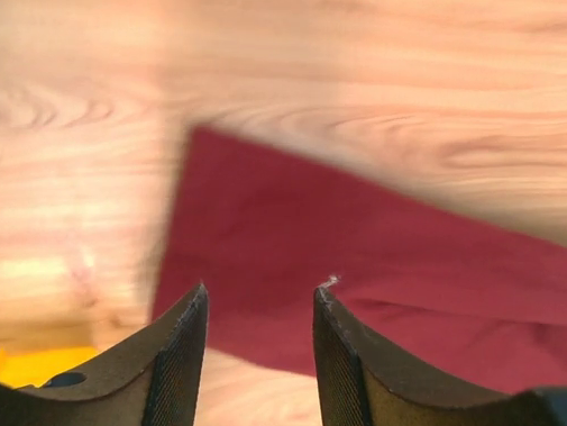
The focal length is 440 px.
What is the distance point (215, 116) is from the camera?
247 mm

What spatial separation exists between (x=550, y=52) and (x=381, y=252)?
17.0cm

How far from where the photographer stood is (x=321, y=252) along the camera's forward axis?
279mm

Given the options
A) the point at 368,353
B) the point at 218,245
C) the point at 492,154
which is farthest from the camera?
the point at 492,154

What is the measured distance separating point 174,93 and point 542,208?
0.883ft

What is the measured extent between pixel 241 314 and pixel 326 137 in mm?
120

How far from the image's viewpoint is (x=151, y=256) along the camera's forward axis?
0.834ft

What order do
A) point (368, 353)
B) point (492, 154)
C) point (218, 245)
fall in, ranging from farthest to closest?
point (492, 154), point (218, 245), point (368, 353)

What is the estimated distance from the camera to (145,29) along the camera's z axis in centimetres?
22.8

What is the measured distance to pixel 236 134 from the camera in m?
0.252

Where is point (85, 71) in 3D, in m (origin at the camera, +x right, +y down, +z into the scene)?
(-0.102, -0.073, 0.224)

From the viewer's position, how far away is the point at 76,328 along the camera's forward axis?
0.825ft

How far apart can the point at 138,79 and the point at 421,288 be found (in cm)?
22.0

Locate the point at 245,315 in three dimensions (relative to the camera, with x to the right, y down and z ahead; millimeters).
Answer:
(-24, 65, 273)

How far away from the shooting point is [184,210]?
0.253 meters

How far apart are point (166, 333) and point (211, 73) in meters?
0.178

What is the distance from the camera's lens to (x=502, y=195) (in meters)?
0.313

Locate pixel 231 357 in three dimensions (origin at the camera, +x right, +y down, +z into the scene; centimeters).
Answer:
(-3.4, 9.6, 28.5)

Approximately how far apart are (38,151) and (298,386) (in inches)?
8.77

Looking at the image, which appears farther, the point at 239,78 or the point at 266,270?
the point at 266,270

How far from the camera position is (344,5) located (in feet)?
0.830

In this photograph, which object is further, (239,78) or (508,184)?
(508,184)

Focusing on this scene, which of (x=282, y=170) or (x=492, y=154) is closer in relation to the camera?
(x=282, y=170)
